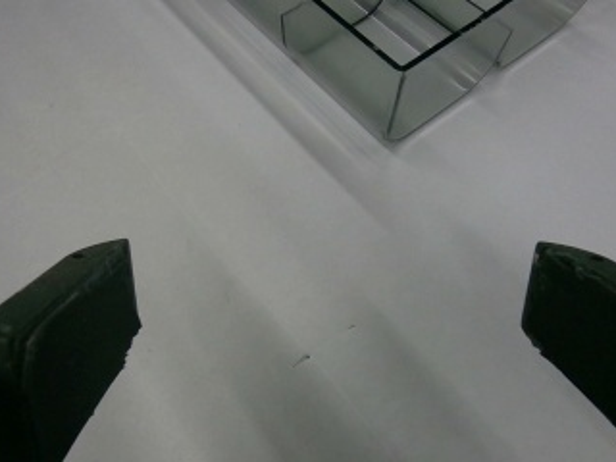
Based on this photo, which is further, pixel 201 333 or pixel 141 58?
pixel 141 58

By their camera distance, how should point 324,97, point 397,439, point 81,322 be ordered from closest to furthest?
1. point 81,322
2. point 397,439
3. point 324,97

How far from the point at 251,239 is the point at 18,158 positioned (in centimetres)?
10.6

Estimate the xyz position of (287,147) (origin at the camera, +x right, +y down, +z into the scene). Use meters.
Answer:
(-0.008, -0.034, 0.169)

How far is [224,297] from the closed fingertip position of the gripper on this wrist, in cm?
4.9

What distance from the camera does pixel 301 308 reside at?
0.468 ft

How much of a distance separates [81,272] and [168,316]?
7.5cm

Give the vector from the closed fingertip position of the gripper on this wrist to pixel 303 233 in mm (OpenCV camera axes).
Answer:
(-7, -7, 41)

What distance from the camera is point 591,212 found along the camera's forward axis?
0.513ft

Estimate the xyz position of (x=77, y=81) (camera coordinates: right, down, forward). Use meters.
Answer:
(-0.105, -0.068, 0.185)

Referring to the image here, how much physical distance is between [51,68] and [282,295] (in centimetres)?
15.4

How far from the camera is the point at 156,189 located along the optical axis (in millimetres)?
162

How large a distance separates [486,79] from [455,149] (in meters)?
0.04

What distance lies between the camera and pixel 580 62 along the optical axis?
0.608ft

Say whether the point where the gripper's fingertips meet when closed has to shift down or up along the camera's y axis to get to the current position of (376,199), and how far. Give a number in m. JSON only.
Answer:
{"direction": "up", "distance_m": 0.020}

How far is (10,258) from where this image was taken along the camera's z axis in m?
0.15

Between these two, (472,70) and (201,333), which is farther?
(472,70)

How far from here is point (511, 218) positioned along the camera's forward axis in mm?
156

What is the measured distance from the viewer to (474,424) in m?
0.13

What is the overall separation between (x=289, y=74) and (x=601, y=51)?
5.43 inches

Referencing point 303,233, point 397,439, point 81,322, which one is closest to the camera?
point 81,322

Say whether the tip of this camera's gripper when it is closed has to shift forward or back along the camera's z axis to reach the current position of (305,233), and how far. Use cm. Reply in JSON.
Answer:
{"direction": "forward", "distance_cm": 4.1}

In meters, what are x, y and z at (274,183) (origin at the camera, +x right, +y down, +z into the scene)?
(-0.013, -0.018, 0.162)

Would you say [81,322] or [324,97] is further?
[324,97]

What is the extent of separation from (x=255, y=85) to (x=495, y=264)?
121 millimetres

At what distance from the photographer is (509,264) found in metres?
0.15

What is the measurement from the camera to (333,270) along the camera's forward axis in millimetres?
148
